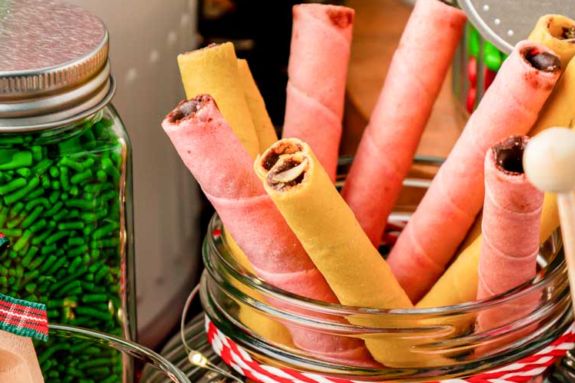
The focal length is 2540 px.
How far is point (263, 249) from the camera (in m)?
0.703
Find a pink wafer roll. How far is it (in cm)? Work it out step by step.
Pixel: (249, 208)
Endpoints: (182, 104), (346, 358)
Size in the image = √((346 - 182)² + (358 - 104)²) = 302 px
Physical size ≈ 8.3 cm
Distance from the camera = focal length × physical size / size in the image = 2540 × 8.3 / 302 = 69.8 cm
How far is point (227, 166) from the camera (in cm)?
68.7
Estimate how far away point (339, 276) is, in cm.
69.3
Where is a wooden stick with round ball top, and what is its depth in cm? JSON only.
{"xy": [564, 178], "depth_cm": 57.6}
